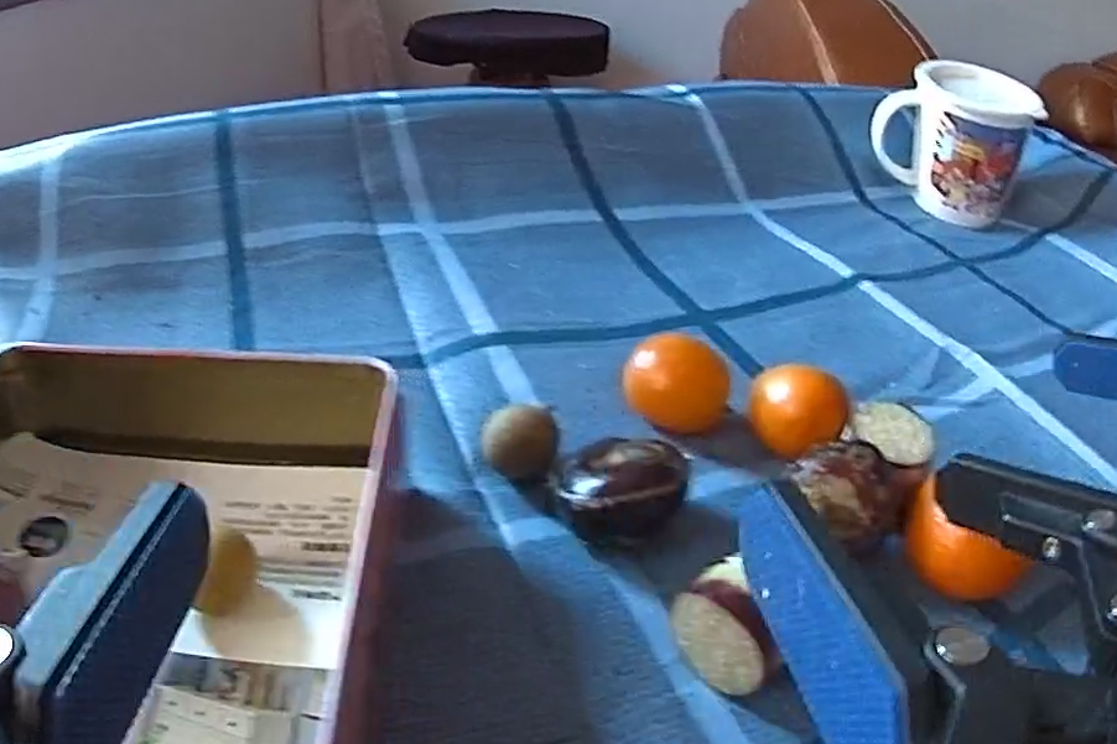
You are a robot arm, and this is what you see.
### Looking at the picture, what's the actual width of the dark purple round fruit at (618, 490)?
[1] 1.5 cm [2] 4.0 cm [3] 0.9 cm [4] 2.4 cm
2

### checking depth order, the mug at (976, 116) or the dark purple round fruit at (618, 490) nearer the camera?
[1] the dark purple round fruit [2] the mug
1

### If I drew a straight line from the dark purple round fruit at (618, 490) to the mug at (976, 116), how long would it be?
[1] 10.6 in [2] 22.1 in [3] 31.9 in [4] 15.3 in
4

